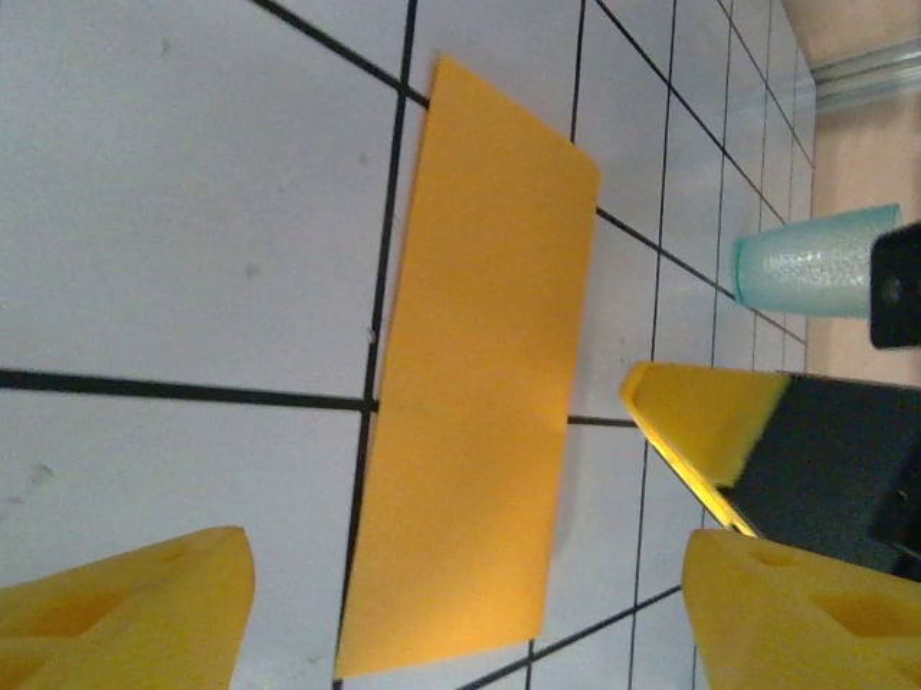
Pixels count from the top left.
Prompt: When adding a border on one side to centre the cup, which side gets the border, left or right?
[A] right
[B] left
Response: [A] right

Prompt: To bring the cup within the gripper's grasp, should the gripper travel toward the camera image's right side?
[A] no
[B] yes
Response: [B] yes

